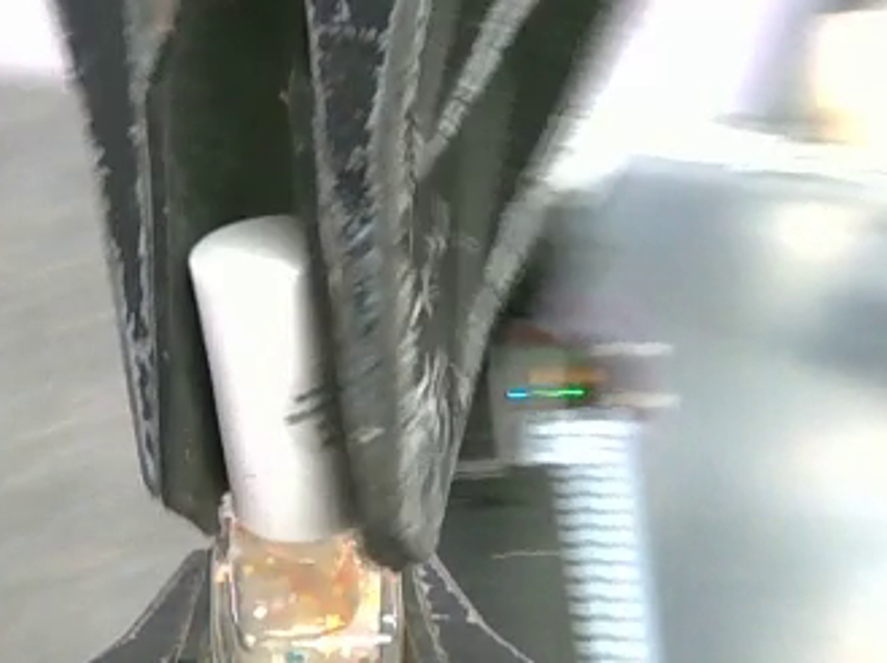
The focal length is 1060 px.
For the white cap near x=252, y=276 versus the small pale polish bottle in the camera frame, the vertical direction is up.
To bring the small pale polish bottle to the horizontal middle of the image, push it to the right.
